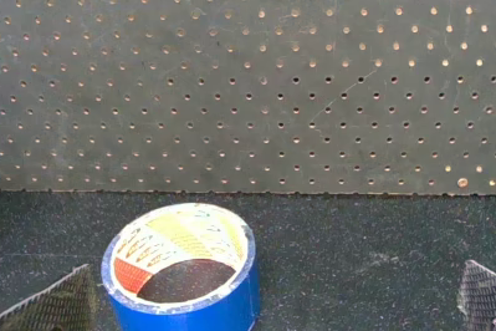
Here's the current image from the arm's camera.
the on-screen vertical direction for getting the pegboard at (280, 65) to the tape roll at (180, 283) is down
If the robot picked up the tape roll at (180, 283), it would carry it to the pegboard at (280, 65) by moving it to the right in the frame.
